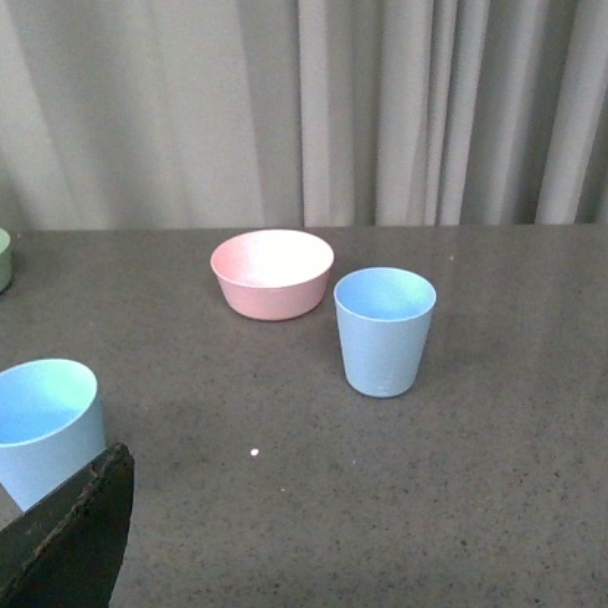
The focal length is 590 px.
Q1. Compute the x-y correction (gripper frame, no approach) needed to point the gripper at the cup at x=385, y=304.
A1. right 4.1 cm, down 15.8 cm

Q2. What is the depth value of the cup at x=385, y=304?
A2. roughly 48.4 cm

